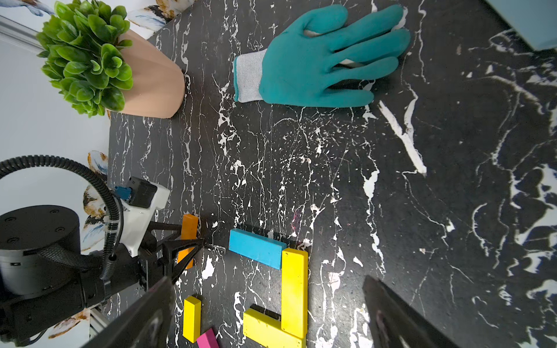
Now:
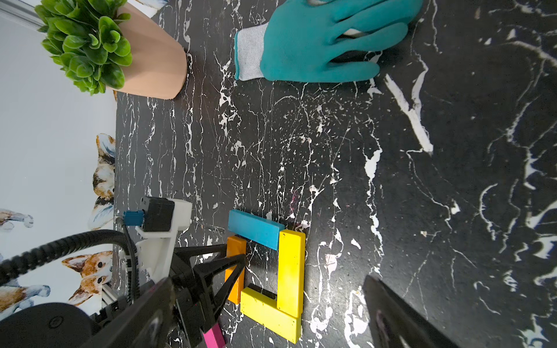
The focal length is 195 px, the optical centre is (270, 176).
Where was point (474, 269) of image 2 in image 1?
[471, 284]
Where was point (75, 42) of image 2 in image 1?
[76, 68]
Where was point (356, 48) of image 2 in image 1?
[352, 77]
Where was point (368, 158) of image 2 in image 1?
[366, 179]
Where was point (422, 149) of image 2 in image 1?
[416, 170]
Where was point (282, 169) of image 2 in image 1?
[283, 188]
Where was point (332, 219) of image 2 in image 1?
[334, 237]
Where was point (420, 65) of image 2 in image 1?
[411, 93]
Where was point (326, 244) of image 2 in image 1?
[329, 262]
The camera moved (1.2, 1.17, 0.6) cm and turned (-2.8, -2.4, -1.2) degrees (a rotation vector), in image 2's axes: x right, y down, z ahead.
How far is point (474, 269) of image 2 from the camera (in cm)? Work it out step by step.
In image 1: (471, 284)
Lens distortion: small, but non-square pixels can throw off triangulation
Depth ≈ 15.7 cm
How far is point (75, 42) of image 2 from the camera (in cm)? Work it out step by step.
In image 1: (76, 68)
Lens distortion: small, but non-square pixels can throw off triangulation
Depth ≈ 24.4 cm
